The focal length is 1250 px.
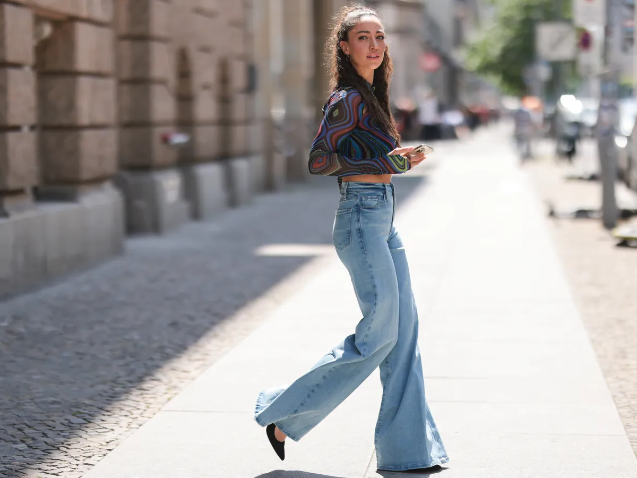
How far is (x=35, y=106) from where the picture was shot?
1209cm

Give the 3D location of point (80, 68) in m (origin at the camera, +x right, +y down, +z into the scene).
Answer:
(-2.34, -1.68, 12.35)

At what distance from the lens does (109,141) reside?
1331cm

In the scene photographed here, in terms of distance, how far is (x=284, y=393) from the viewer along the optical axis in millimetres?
5091

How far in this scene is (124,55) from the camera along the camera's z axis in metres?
15.3

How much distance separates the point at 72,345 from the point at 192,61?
9.80 meters

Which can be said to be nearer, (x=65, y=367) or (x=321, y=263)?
(x=65, y=367)

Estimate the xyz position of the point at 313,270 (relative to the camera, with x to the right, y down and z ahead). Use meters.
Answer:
(-0.05, 0.31, 12.18)

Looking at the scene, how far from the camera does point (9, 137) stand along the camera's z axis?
1077cm

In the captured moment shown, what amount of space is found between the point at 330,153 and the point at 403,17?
5809 centimetres

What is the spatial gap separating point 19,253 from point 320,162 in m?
6.29

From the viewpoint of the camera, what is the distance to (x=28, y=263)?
10868 millimetres

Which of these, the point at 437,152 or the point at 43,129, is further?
the point at 437,152

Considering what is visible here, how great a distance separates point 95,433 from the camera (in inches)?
234

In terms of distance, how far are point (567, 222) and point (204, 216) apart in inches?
200

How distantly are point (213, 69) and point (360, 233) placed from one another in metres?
13.8

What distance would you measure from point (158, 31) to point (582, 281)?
22.3 feet

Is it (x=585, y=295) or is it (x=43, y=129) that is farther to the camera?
(x=43, y=129)

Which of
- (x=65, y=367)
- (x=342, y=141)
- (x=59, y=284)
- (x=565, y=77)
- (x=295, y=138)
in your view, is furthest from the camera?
(x=565, y=77)

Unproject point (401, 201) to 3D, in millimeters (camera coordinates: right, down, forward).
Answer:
(1409, -648, 21335)

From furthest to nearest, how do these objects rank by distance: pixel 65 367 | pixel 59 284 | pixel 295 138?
pixel 295 138 → pixel 59 284 → pixel 65 367

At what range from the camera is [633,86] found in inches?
2032

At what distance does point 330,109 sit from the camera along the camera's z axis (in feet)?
16.2
